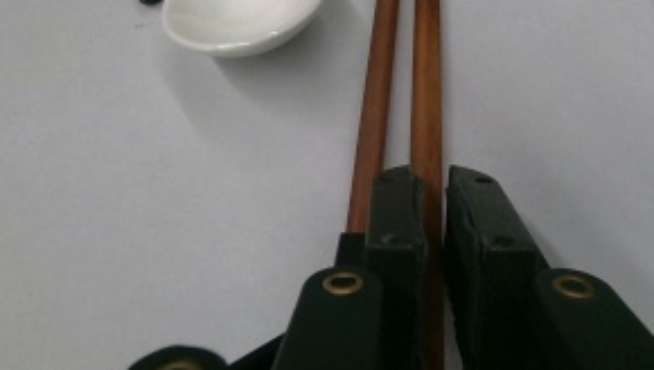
Q: How far off is the brown chopsticks @ (422, 43) from whoever took this picture?
A. 5.2 cm B. 13.1 cm C. 3.2 cm D. 8.2 cm
A: B
Q: What's the camera's distance to point (402, 353)?
A. 7.3 cm B. 5.0 cm
A: A
Q: What distance is there between point (576, 66) and the brown chopsticks @ (422, 43)?
A. 2.1 cm B. 4.2 cm
A: B
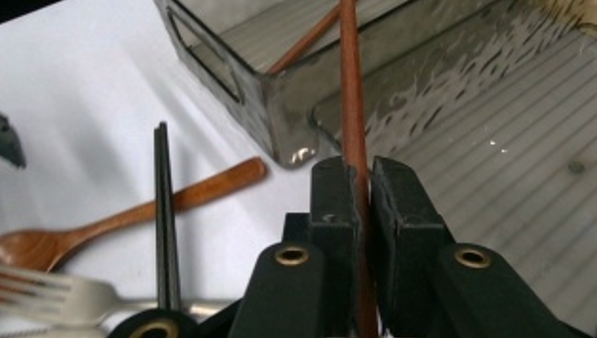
Q: How far off is point (56, 188) from whoever took this picture?
A. 8.2 cm B. 14.6 cm C. 26.0 cm
A: C
Q: What's the camera's distance to point (550, 198)?
A. 21.7 cm B. 45.5 cm
A: A
Q: What distance is there between point (67, 145) and point (514, 181)?
A. 14.5 cm B. 54.5 cm C. 28.1 cm
A: C
